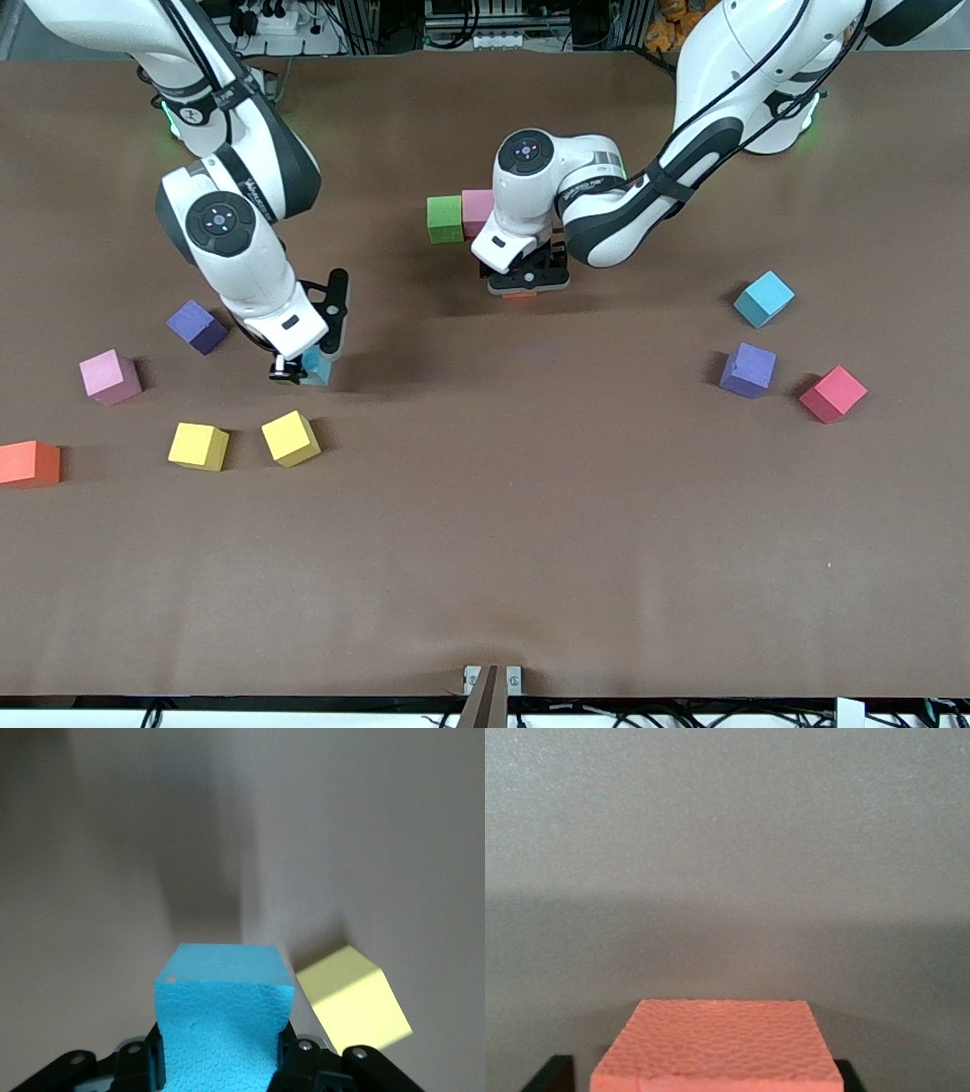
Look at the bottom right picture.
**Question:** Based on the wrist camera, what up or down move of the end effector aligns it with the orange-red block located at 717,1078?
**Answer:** Up: 3.1 centimetres.

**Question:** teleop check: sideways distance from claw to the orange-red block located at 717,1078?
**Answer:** Right: 0.8 centimetres.

